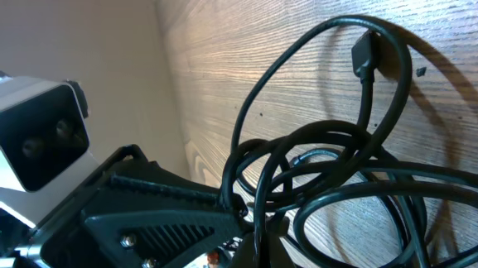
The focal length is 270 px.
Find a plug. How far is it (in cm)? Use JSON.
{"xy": [365, 49], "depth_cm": 14.4}
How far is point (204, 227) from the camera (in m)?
0.141
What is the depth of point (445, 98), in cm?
12.6
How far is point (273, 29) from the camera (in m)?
0.240
